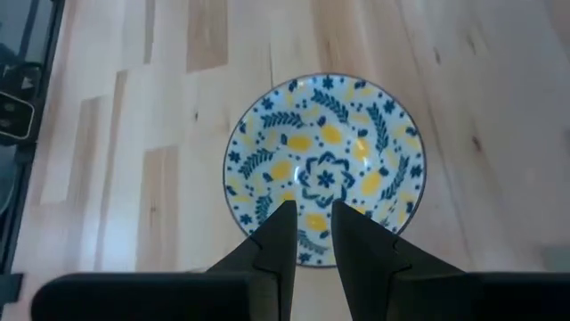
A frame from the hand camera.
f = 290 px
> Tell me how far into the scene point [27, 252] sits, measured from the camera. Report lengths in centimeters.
Maybe 27.9cm.
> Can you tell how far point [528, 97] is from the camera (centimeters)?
20.6cm or so.
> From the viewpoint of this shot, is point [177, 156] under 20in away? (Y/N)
Y.
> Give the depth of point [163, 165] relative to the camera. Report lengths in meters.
It's roughly 0.268m from the lens.
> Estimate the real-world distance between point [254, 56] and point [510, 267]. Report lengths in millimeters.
259mm
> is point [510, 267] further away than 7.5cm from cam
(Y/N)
Y.
